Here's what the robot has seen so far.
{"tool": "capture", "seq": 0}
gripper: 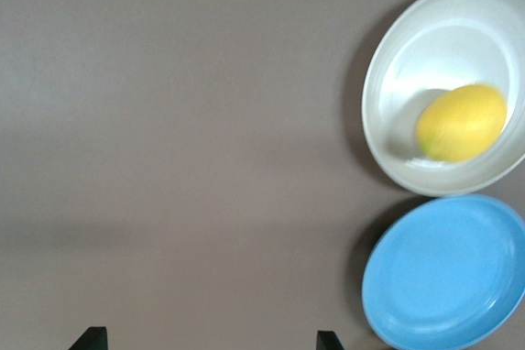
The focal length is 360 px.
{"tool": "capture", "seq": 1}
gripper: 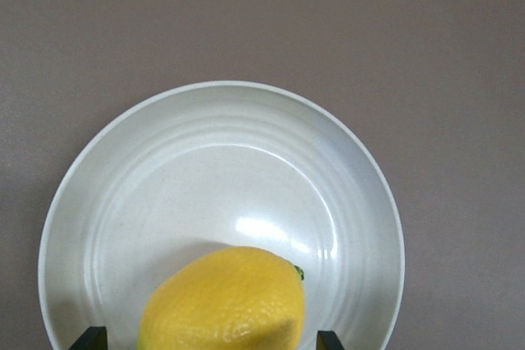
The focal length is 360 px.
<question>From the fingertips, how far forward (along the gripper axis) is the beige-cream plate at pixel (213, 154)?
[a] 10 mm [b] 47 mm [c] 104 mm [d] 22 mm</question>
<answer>[b]</answer>
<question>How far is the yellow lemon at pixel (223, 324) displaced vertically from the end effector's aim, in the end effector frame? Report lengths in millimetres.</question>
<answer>Up by 19 mm</answer>
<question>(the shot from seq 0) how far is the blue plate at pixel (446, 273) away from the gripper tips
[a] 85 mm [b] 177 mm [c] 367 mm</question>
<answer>[c]</answer>
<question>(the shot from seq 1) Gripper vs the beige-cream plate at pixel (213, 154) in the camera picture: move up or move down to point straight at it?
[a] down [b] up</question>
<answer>[b]</answer>
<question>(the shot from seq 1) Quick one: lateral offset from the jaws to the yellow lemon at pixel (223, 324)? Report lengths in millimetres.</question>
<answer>Right by 6 mm</answer>
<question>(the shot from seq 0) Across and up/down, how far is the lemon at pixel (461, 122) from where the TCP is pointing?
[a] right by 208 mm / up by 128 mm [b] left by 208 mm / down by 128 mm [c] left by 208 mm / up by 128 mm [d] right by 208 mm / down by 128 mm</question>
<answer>[a]</answer>
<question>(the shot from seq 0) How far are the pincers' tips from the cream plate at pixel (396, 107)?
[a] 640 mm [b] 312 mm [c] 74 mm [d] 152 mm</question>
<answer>[b]</answer>
